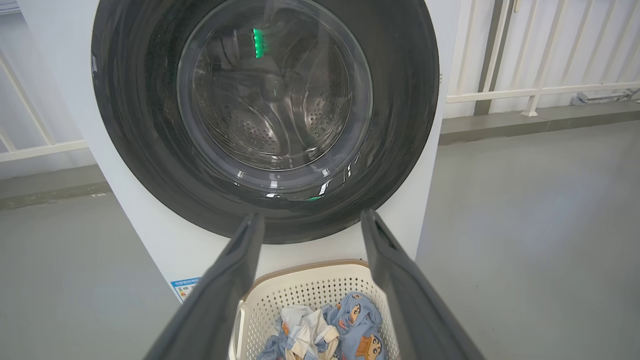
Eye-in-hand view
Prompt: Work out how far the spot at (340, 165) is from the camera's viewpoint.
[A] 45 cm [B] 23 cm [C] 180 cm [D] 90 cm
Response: [A] 45 cm

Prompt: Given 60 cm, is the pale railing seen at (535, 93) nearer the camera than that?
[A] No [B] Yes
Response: [A] No

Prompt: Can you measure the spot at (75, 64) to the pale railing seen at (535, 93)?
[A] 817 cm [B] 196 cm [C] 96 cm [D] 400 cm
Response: [B] 196 cm

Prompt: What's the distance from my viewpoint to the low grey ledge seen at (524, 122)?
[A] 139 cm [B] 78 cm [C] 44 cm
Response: [A] 139 cm

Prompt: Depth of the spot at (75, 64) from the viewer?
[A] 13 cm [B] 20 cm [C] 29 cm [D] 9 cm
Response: [C] 29 cm

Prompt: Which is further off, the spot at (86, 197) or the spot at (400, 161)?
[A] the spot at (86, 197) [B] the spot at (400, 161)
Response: [A] the spot at (86, 197)

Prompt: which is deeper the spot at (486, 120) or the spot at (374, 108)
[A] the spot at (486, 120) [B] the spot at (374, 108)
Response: [A] the spot at (486, 120)

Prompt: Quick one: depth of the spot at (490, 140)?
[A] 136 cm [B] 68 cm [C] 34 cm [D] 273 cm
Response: [A] 136 cm

